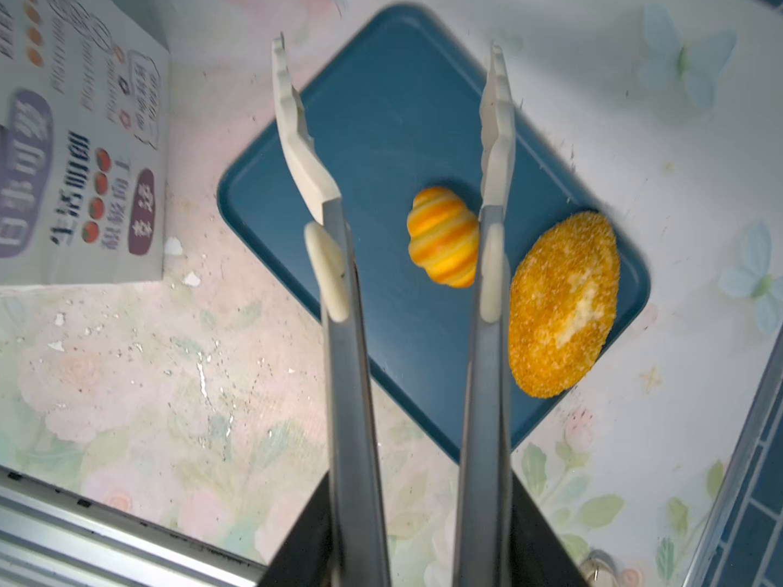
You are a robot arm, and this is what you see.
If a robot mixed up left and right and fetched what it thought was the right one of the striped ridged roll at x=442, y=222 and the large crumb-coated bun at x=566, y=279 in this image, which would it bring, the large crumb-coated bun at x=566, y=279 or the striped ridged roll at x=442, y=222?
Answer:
The striped ridged roll.
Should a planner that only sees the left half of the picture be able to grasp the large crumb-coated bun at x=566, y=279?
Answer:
No.
